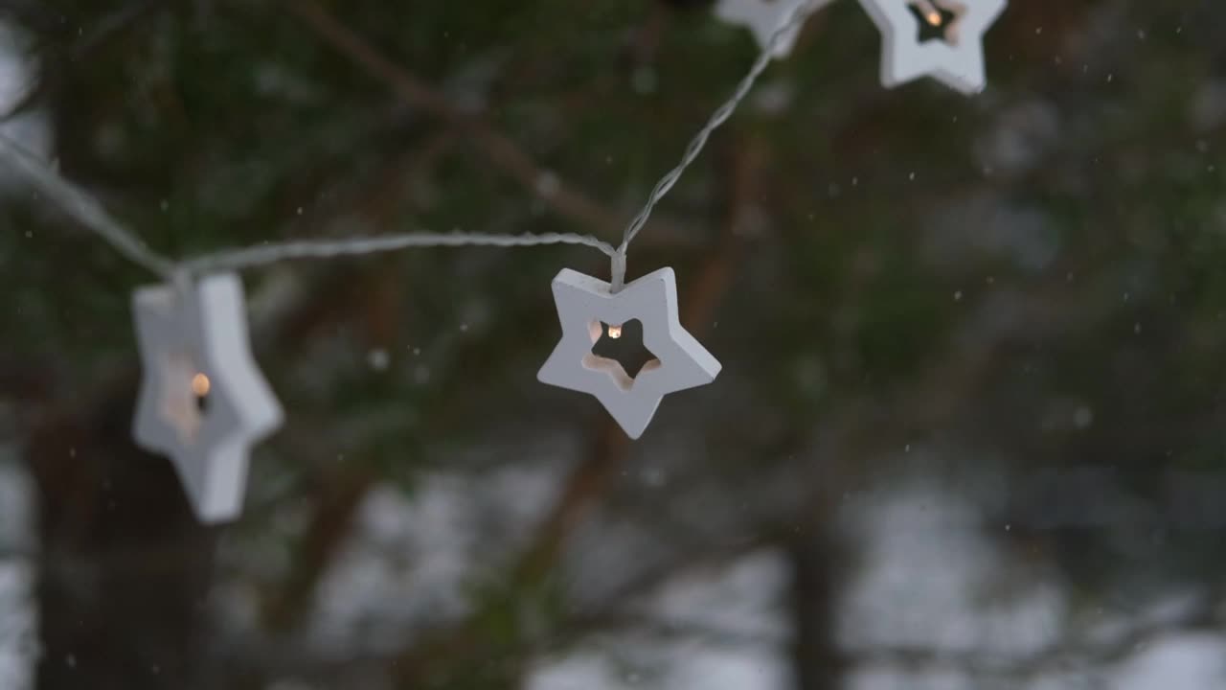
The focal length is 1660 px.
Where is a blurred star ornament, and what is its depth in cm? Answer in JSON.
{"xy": [201, 389], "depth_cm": 32.1}
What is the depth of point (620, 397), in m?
0.292
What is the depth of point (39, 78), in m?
0.376
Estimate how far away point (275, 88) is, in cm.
41.7
